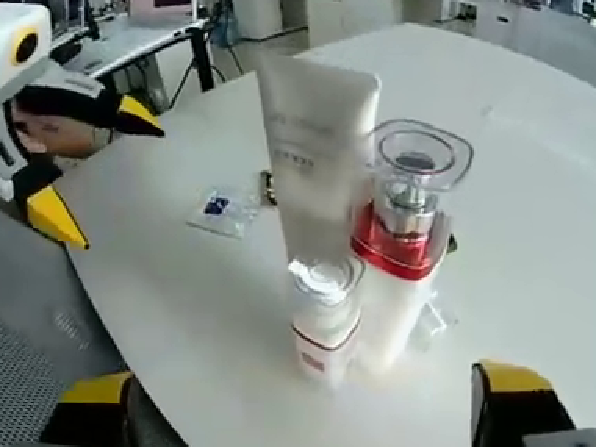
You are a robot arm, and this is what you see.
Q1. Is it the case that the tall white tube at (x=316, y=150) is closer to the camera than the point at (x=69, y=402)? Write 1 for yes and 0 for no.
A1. 0

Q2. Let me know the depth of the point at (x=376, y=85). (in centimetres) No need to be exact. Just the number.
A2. 10

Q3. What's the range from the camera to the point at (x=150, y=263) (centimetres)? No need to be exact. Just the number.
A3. 29

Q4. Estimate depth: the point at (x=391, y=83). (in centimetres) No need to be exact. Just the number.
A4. 54

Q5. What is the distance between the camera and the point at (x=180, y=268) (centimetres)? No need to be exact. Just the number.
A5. 29

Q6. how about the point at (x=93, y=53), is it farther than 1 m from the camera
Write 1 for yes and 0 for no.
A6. 0

